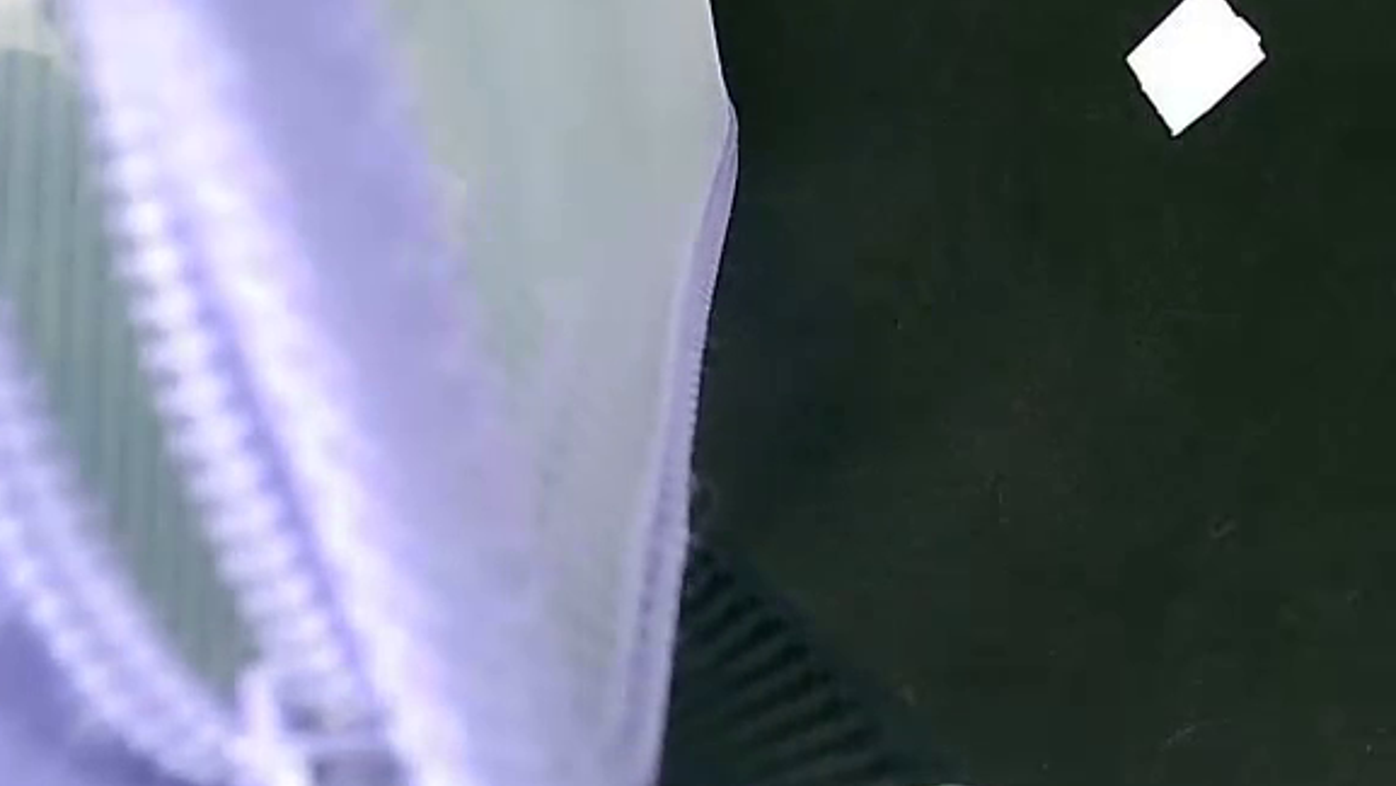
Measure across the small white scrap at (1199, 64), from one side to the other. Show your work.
Physical size ≈ 2.3 cm
Opposite edges: (1159, 21), (1228, 96)
Apparent size = √((1228 − 1159)² + (96 − 21)²) = 102 px
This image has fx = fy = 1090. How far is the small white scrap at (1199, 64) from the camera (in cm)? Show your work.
Distance = focal length × physical size / apparent size = 1090 × 2.3 / 102 = 24.6 cm
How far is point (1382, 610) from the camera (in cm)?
26.9
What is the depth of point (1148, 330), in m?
0.251
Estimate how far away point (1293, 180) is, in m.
0.241
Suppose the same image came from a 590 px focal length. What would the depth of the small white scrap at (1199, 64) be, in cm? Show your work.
Distance = focal length × physical size / apparent size = 590 × 2.3 / 102 = 13.3 cm
